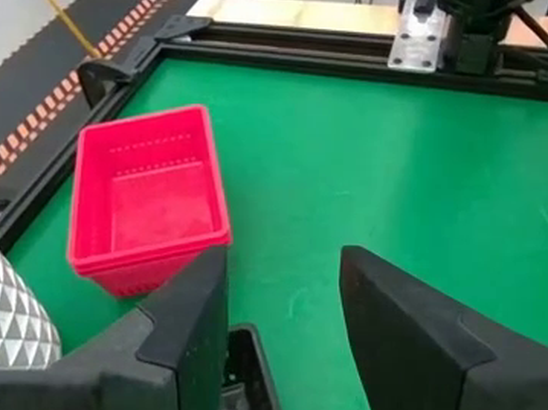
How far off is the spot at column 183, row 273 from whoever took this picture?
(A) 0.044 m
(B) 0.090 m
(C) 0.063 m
(B) 0.090 m
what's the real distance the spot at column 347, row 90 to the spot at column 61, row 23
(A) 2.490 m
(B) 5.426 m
(A) 2.490 m
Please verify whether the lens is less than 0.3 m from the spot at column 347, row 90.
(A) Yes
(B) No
(B) No
